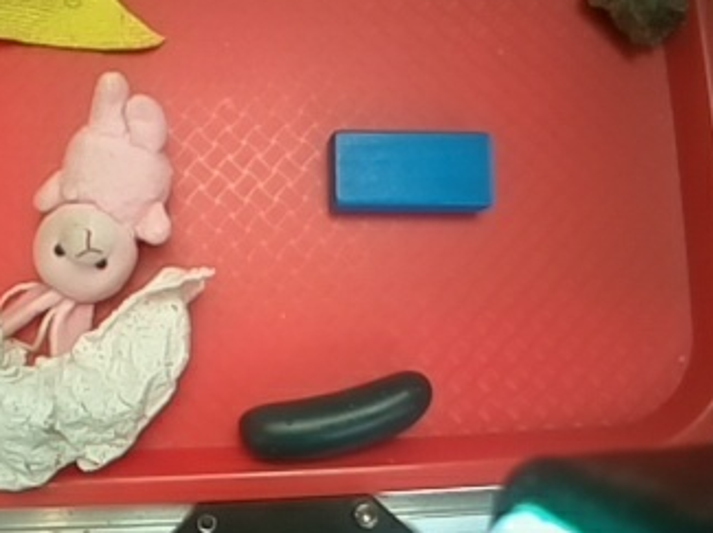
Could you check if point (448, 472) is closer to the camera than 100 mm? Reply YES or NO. NO.
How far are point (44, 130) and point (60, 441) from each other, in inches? 5.0 in.
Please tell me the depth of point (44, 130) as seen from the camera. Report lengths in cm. 28.6 cm.
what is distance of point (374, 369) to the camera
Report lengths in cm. 29.4 cm.
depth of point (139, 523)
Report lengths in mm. 277 mm.
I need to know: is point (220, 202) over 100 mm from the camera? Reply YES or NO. YES.
